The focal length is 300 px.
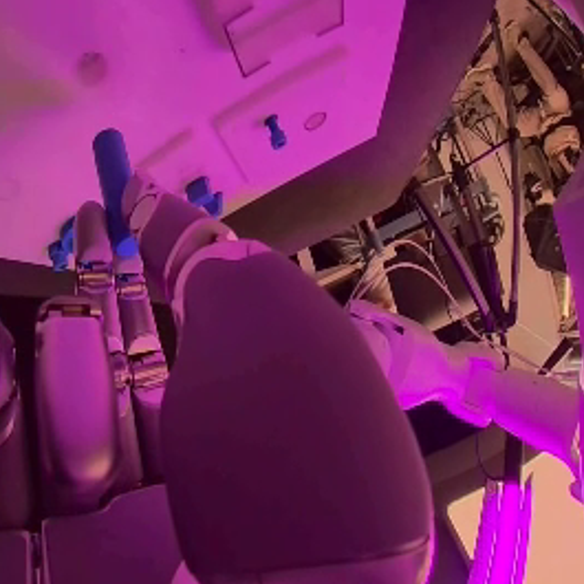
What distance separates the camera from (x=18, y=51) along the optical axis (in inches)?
3.19

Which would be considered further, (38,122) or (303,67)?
(303,67)

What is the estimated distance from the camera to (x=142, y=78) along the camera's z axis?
0.14m

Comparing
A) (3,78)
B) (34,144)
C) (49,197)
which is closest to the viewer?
(3,78)

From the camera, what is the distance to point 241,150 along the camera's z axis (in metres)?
0.25

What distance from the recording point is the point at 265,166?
29.8 cm

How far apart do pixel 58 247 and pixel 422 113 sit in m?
0.45

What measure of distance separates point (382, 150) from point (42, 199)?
41.8cm

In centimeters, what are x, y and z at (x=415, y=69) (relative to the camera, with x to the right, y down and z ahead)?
(13.5, -17.3, 26.7)

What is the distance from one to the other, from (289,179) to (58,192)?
26.2cm

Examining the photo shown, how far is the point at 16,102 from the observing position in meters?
0.10

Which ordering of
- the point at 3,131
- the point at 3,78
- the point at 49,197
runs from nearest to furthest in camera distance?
the point at 3,78, the point at 3,131, the point at 49,197

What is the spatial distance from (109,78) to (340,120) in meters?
0.22

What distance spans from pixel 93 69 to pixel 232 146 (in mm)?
134

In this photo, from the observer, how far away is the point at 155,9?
0.370 feet

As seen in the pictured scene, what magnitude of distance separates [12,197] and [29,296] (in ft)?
0.65

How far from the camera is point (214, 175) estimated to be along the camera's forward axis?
0.27 metres

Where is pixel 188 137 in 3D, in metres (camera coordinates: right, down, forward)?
(-0.075, -0.098, 0.210)

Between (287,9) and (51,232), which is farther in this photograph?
(51,232)

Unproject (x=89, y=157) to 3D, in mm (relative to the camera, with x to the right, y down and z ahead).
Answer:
(-138, -81, 169)

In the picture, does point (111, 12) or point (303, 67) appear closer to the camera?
point (111, 12)

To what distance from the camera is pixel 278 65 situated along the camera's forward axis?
191 mm

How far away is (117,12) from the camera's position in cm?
10.2
